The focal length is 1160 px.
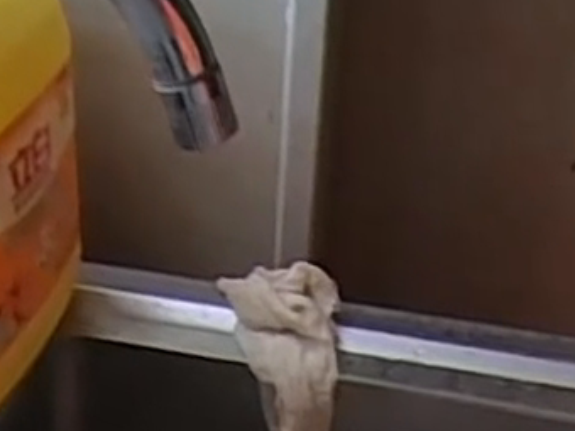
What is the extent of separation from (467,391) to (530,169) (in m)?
0.512

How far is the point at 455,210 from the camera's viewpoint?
1296 mm

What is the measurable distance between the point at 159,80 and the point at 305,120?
1.783 ft

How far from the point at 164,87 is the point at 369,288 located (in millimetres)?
955

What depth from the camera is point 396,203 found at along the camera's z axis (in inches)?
49.98

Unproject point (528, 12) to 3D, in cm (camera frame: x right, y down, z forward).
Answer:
(24.6, -20.7, 118.4)

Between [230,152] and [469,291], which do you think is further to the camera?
[469,291]

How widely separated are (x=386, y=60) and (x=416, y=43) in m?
0.049

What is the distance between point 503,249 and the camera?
1284 mm

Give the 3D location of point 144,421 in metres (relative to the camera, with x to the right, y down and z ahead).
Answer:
(-0.098, 0.141, 0.800)

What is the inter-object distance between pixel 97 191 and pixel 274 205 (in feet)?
0.540

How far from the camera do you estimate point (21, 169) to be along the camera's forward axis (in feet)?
2.165

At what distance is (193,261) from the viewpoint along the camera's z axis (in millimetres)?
1066

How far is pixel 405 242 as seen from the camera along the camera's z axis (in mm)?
1297

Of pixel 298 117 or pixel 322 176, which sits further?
pixel 322 176

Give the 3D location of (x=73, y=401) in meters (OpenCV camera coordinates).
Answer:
(-0.147, 0.127, 0.800)

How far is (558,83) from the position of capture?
126.0 cm

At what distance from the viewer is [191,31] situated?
1.298ft

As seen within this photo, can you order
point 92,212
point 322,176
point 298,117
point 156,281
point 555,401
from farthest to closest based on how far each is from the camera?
1. point 322,176
2. point 92,212
3. point 298,117
4. point 156,281
5. point 555,401

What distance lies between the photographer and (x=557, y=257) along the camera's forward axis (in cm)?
127.9

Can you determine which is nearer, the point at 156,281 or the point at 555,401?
the point at 555,401

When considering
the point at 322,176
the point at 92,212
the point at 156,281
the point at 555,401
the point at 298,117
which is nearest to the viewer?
the point at 555,401

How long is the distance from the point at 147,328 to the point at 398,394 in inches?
6.92
